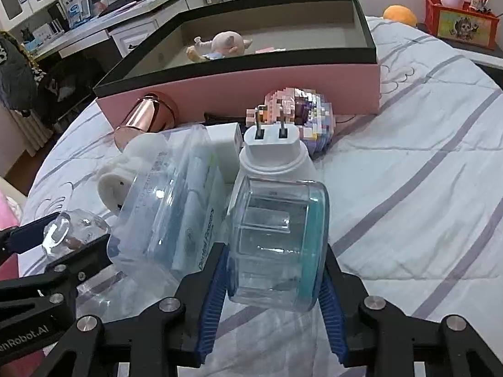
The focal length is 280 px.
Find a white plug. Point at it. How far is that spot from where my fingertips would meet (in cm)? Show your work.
Where the fingertips would meet: at (271, 259), depth ≈ 12.9 cm
White plug: at (275, 152), depth ≈ 13.8 cm
Forward = object depth − fingertip depth = 13.8 − 12.9 = 0.9 cm
Right of the fingertips ≈ 0.2 cm
Down from the fingertips ≈ -5.1 cm
Straight-line distance = √(forward² + right² + down²) = √(0.9² + 0.2² + (-5.1)²) = 5.2 cm
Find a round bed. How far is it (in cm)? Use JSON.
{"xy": [435, 188], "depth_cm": 15.9}
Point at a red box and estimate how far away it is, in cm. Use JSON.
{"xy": [460, 24], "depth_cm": 84.8}
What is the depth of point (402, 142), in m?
0.191
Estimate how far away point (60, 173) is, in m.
0.254
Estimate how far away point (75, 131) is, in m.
0.307
